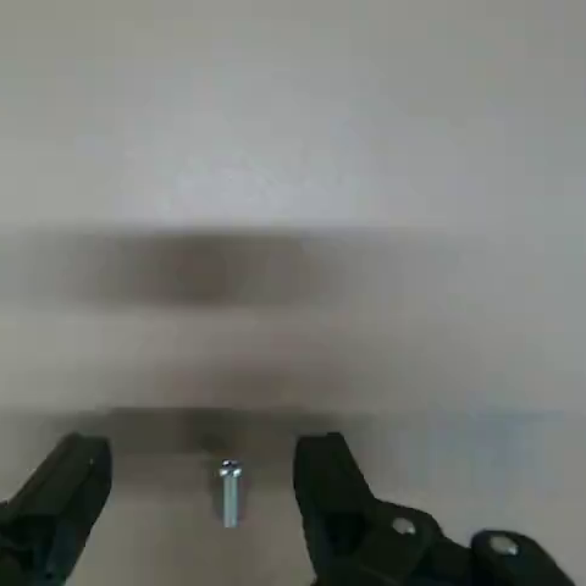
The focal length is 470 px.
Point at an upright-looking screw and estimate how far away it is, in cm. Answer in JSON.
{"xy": [230, 495], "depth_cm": 19.5}
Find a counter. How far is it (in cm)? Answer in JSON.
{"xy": [209, 160], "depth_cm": 17.9}
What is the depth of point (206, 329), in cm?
18.8
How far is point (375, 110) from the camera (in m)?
0.177
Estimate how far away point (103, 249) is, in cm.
18.3
